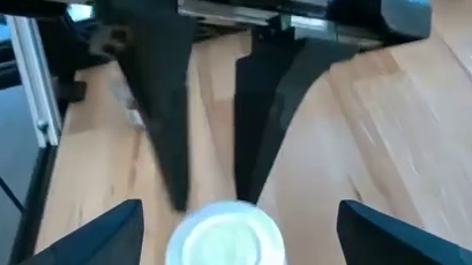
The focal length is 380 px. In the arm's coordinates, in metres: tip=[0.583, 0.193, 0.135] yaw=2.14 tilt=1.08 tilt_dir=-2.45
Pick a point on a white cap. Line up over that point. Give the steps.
White cap: at (225, 255)
Where the gripper would land: (256, 259)
Offset right in the image ≈ -0.011 m
Offset up in the image ≈ 0.003 m
Image right, in the arm's axes = (cos(yaw), sin(yaw)) = (cos(2.14), sin(2.14)) = (-0.539, 0.842)
Image up, in the arm's axes = (-sin(yaw), cos(yaw)) = (-0.842, -0.539)
Move = offset right · image right + offset up · image up = -0.011 · (-0.539, 0.842) + 0.003 · (-0.842, -0.539) = (0.003, -0.011) m
Target = tip + move = (0.583, 0.193) + (0.003, -0.011) = (0.586, 0.182) m
Distance to move = √(0.003² + (-0.011)²) = 0.011 m
Already lined up (within 0.02 m)? 0.011 < 0.02, so yes
